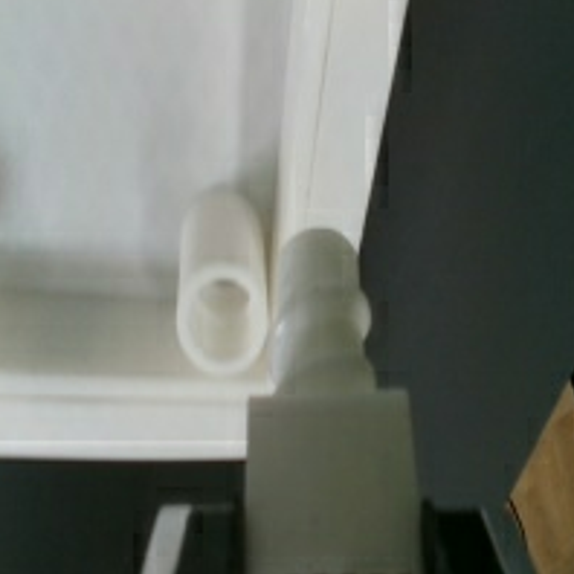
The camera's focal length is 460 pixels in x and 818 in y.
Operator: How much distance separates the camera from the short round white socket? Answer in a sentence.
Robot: The camera is 17 cm from the short round white socket.
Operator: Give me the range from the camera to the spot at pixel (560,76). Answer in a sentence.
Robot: I'd say 17 cm.
